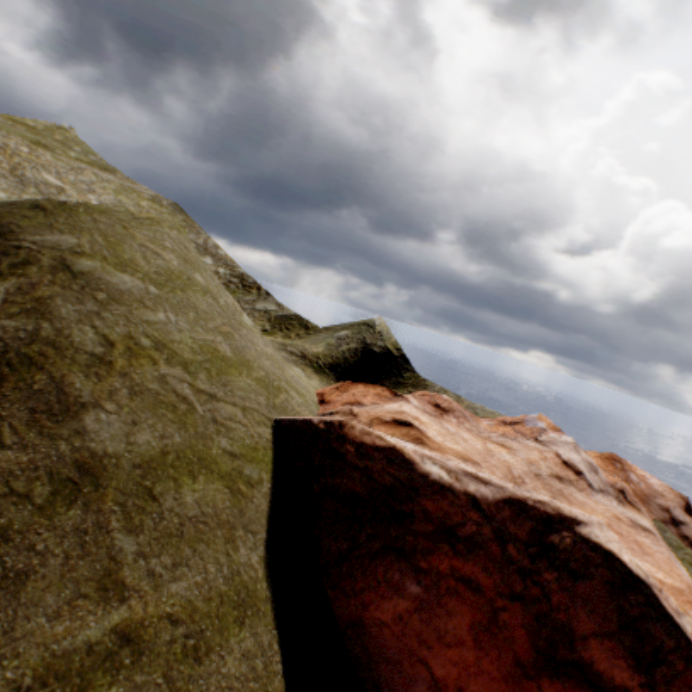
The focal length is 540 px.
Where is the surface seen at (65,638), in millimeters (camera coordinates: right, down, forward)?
(-5325, 5597, 9954)

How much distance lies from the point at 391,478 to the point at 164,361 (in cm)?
733

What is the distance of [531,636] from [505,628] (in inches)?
26.0

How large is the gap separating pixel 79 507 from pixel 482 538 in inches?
389

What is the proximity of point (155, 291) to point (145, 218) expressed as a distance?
444 cm

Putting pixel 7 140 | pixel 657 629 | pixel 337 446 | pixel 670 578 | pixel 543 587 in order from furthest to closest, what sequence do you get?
pixel 7 140 → pixel 670 578 → pixel 337 446 → pixel 543 587 → pixel 657 629

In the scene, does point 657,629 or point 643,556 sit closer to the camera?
point 657,629

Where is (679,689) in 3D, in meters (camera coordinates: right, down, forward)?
(7.48, 7.72, 11.40)

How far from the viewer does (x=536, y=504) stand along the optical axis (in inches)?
560

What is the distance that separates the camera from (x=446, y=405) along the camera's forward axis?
77.0ft

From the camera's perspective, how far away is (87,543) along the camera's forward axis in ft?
36.9

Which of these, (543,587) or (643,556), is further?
(643,556)

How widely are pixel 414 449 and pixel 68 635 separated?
983 cm

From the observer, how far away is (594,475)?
82.0 feet

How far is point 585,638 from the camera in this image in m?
12.5

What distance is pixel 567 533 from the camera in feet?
43.8

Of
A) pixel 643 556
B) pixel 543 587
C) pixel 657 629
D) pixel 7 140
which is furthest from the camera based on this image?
pixel 7 140

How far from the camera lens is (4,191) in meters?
36.5

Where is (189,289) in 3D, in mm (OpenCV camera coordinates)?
(-5297, -1802, 18868)

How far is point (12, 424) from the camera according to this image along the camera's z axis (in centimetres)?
1215

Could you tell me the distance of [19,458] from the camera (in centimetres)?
1164

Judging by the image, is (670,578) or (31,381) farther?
(670,578)

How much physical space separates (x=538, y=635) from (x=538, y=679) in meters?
1.01
